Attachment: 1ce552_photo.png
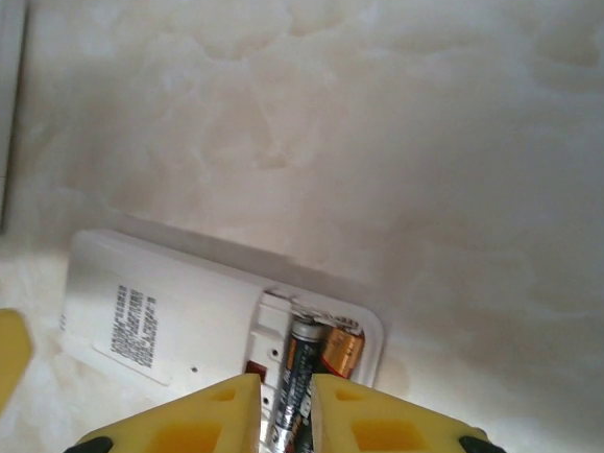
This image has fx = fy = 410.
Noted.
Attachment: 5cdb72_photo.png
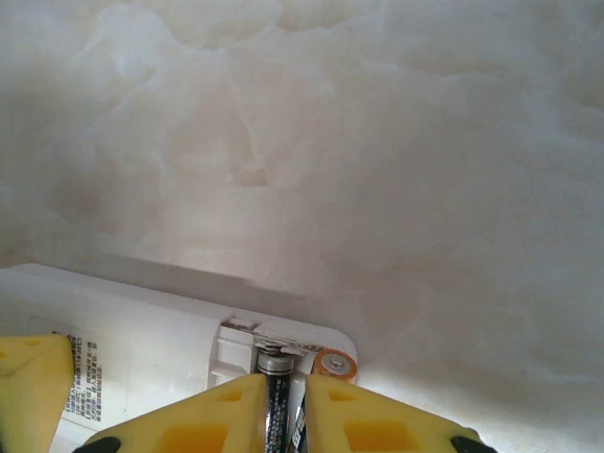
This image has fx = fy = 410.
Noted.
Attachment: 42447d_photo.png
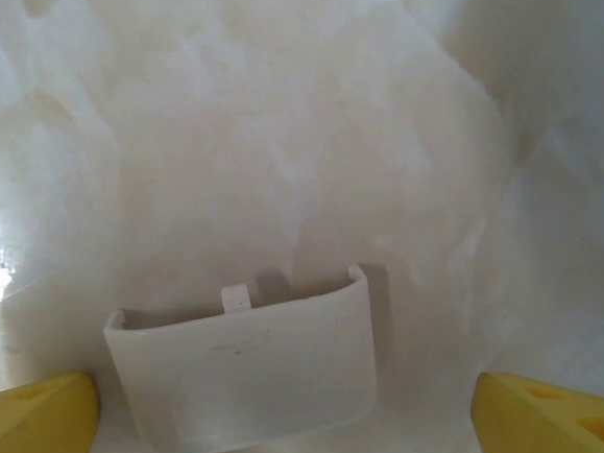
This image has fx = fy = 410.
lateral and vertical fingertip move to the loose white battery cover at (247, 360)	Left by 8 mm; up by 14 mm.
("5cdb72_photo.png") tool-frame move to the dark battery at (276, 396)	Left by 3 mm; down by 12 mm; forward by 11 mm.
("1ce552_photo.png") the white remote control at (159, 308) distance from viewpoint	142 mm.
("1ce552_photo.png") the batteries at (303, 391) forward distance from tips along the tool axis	21 mm.
